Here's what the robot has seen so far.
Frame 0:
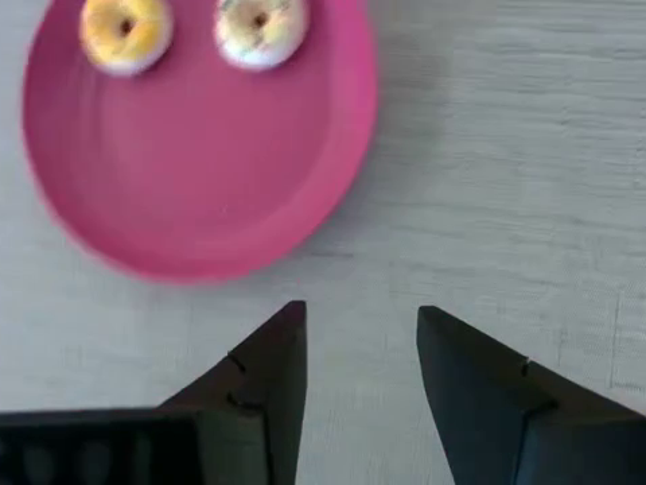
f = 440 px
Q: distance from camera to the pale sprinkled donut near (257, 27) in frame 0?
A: 238 mm or so.
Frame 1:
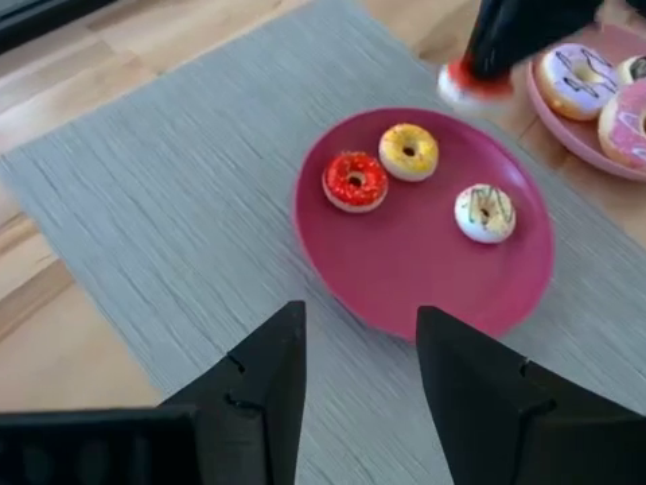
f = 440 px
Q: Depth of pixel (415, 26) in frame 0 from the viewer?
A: 237 mm from the camera.
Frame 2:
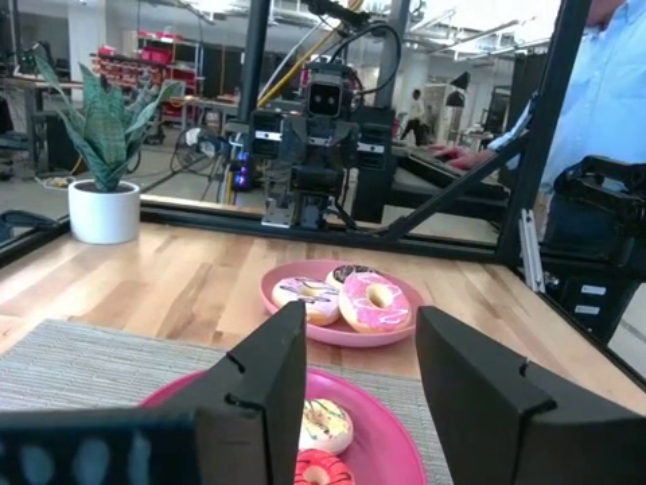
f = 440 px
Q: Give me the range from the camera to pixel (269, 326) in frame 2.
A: Close to 90 mm.
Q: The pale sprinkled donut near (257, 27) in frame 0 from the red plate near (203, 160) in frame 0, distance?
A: 79 mm or so.
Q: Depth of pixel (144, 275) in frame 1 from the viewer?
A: Looks like 305 mm.
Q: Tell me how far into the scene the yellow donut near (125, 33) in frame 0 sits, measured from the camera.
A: Close to 251 mm.
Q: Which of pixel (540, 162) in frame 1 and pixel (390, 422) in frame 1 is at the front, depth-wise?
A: That would be pixel (390, 422) in frame 1.
